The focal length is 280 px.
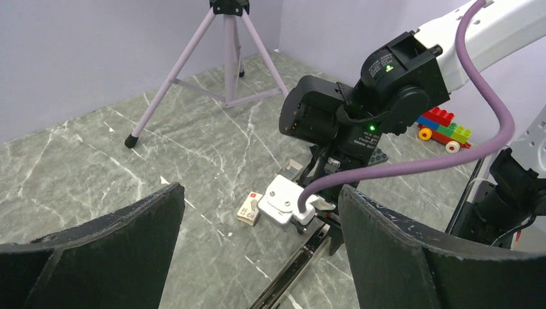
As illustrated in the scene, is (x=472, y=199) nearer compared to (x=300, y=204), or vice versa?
(x=300, y=204)

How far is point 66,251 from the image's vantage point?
2.51 inches

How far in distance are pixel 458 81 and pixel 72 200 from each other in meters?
0.555

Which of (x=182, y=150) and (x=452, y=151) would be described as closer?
(x=182, y=150)

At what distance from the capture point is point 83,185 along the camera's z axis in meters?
0.470

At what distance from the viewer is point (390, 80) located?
0.860 feet

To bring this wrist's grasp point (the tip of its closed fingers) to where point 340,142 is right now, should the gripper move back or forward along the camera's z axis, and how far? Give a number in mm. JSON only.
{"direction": "forward", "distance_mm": 161}

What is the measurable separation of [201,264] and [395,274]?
0.360 meters

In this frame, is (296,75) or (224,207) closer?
(224,207)

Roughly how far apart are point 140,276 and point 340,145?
0.824 feet

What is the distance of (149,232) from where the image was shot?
0.106 meters

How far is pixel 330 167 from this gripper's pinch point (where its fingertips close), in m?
0.187

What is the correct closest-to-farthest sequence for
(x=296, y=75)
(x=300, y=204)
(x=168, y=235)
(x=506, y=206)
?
(x=168, y=235)
(x=300, y=204)
(x=506, y=206)
(x=296, y=75)

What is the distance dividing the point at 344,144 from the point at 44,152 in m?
0.549

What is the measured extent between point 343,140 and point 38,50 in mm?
565

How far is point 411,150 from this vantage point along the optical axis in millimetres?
632

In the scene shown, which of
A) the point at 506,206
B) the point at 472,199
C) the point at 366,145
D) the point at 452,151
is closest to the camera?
the point at 366,145

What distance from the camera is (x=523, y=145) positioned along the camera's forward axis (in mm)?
390

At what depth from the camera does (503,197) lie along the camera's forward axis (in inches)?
17.18

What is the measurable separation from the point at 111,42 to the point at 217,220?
445 millimetres

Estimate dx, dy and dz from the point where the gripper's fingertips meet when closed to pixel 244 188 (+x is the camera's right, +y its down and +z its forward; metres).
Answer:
(-0.044, 0.041, 0.352)

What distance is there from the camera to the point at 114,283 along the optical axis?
8.3 centimetres

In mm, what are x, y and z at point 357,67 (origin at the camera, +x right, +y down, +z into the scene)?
(257, -268, 835)

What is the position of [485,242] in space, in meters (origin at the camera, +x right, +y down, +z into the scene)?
(0.352, 0.142, 0.454)

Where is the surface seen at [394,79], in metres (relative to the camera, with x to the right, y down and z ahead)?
(0.115, -0.072, 0.260)

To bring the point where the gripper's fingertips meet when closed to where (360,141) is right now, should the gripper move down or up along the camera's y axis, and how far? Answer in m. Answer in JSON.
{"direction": "up", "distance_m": 0.034}

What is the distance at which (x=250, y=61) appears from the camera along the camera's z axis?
0.888m
